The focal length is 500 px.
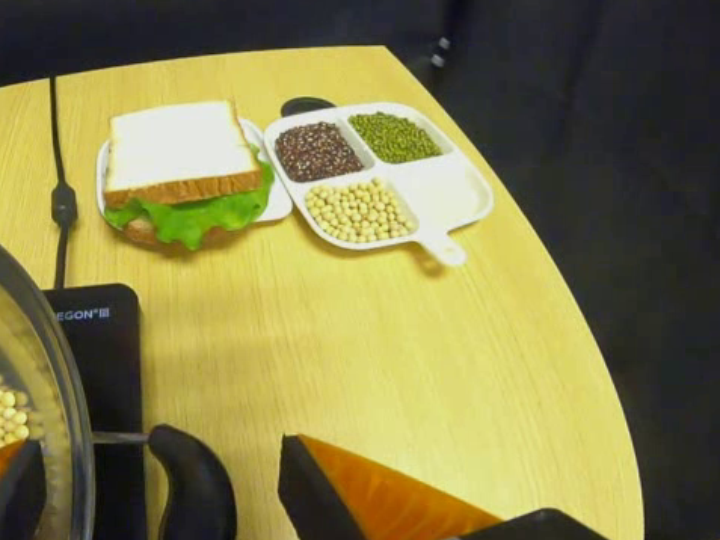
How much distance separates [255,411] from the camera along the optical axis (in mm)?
259

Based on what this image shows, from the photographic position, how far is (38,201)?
330 millimetres

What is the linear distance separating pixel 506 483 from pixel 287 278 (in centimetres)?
20.7

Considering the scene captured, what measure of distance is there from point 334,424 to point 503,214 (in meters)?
0.223

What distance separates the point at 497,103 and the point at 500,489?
750mm

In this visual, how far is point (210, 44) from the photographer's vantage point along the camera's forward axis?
25.50 inches

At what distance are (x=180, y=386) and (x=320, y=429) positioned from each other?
0.085m

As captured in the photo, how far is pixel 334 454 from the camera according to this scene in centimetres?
13.6

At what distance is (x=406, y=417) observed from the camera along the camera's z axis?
0.272m

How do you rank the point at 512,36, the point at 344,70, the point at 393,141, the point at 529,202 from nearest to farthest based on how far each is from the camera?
the point at 393,141 → the point at 344,70 → the point at 512,36 → the point at 529,202

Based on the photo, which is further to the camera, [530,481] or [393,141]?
[393,141]

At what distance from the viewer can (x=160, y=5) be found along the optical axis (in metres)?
0.557

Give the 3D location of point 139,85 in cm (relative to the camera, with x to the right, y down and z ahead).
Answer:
(-22.6, -23.1, 45.7)

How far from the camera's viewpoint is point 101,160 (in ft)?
1.171

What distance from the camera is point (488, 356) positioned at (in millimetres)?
304

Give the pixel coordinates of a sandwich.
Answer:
(183, 175)

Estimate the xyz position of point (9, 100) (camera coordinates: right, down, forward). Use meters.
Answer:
(-0.379, -0.224, 0.415)

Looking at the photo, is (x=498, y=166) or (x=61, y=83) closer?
(x=61, y=83)
